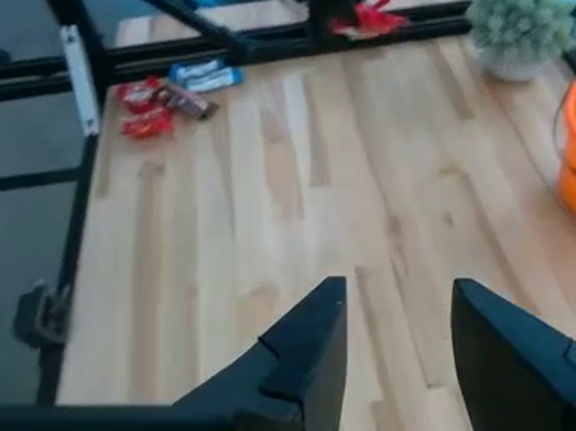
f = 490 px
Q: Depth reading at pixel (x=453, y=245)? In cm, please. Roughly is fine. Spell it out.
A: Fifty-six centimetres
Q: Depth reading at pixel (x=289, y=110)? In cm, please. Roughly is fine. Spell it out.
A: Seventy-four centimetres
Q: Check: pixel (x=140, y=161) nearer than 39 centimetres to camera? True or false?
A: False
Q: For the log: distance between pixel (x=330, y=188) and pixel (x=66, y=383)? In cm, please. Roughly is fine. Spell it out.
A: Thirty-six centimetres
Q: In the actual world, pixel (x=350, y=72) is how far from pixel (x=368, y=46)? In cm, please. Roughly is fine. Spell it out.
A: Seven centimetres
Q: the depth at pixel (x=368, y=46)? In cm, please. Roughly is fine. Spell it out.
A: Eighty-two centimetres
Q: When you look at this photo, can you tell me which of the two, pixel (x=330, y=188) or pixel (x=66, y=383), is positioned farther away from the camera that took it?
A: Pixel (x=330, y=188)
